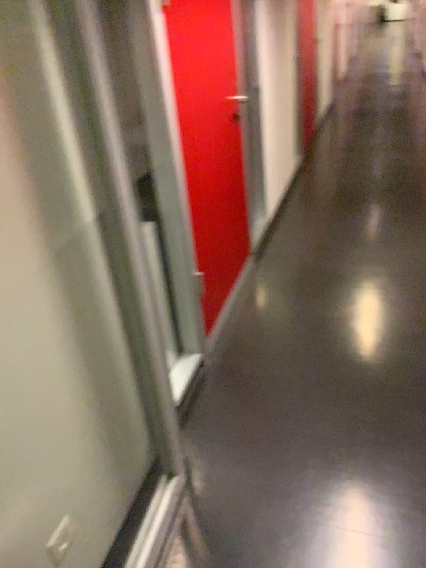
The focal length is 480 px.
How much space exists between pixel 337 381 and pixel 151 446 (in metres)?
0.89

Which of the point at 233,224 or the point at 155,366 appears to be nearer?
the point at 155,366

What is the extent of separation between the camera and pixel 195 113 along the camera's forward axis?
1860 millimetres

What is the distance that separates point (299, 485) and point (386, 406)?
535mm

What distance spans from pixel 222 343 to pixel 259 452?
69cm

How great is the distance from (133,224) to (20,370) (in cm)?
44

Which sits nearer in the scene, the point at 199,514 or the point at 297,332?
the point at 199,514

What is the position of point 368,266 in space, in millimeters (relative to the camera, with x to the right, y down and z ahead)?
(968, -72, 2959)

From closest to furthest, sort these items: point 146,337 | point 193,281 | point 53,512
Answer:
point 53,512 < point 146,337 < point 193,281

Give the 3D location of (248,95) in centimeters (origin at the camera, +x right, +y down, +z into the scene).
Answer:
(19, -97, 253)

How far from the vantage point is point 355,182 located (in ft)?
14.1

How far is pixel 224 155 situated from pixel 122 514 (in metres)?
1.53

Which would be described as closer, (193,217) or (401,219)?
(193,217)

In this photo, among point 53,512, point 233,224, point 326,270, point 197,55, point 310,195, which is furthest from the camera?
point 310,195

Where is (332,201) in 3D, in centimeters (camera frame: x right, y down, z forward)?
(100, -63, 395)

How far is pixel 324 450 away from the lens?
1.79 metres

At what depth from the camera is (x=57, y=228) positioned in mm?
1113

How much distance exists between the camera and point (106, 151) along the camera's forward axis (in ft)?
3.79

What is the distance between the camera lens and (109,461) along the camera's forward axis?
139 cm

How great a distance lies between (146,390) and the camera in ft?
5.16

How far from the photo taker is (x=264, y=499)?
1.64m

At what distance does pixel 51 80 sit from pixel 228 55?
1.30 meters

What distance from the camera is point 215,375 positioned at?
223cm
